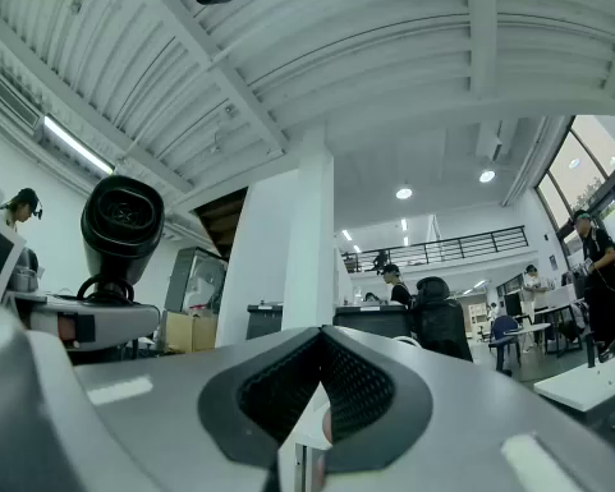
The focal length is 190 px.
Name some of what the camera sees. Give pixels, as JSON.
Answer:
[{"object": "hair dryer", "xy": [123, 216]}]

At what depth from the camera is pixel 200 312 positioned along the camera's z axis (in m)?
1.897

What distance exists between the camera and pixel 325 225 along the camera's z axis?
128.6 cm

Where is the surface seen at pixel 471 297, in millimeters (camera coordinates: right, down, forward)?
(4746, 1574, 4514)

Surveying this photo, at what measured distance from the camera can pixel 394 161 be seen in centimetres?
476.8

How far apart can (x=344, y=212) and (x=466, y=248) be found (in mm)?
4314

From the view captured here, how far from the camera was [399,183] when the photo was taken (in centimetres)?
543.9

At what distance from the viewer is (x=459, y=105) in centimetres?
104.1

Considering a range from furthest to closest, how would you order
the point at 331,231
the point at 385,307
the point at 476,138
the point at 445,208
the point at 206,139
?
1. the point at 445,208
2. the point at 476,138
3. the point at 206,139
4. the point at 331,231
5. the point at 385,307

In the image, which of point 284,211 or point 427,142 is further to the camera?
point 427,142

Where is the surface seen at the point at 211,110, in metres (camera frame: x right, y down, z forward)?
(-0.949, -1.287, 1.541)

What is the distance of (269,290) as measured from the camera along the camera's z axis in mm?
1798

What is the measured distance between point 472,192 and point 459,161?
1.483 m

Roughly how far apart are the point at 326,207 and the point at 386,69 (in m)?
1.224

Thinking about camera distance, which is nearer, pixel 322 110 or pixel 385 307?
pixel 385 307

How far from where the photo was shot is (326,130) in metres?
1.574

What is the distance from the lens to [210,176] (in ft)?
7.528

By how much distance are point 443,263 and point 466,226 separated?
5.653 feet
